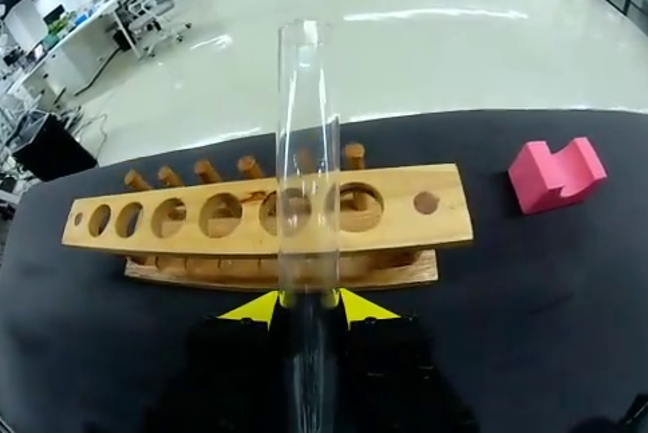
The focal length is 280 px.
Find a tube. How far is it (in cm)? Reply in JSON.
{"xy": [309, 132], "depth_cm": 9.3}
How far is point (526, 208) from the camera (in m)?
0.170
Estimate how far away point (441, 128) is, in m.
0.228
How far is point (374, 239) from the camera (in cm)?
10.4
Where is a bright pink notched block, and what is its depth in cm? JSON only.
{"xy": [550, 180], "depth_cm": 14.7}
